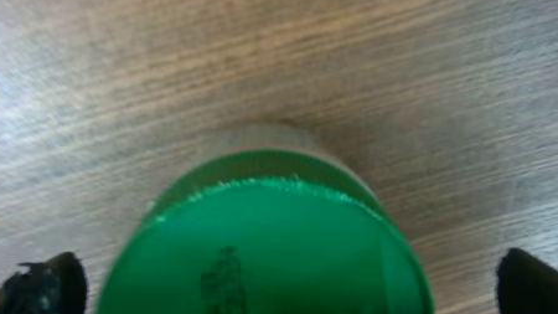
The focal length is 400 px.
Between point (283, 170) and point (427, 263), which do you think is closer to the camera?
point (283, 170)

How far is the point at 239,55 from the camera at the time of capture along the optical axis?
0.153 meters

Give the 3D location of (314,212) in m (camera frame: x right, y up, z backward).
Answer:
(0.007, -0.010, -0.076)

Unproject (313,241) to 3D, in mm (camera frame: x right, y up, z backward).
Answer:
(7, -16, -77)

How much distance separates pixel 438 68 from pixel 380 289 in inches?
4.19

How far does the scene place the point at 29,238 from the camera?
0.539 ft

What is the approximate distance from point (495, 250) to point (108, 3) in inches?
7.27

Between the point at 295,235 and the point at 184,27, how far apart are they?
10.5 centimetres

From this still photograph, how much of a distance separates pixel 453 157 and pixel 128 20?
0.138 metres

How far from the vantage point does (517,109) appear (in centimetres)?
15.8

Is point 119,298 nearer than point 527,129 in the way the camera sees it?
Yes

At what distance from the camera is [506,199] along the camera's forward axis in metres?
0.165

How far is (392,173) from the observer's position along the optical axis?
0.162 m

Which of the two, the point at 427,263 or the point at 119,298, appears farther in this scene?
the point at 427,263

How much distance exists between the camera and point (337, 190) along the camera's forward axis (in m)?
0.077

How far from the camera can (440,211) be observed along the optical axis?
16.5 centimetres

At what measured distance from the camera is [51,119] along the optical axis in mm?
156

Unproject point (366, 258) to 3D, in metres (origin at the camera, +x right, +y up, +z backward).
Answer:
(0.017, -0.019, -0.078)

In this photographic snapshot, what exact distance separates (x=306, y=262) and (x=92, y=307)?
0.429 feet

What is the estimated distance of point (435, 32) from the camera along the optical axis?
0.500 ft

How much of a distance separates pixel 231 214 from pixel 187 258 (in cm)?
1.2
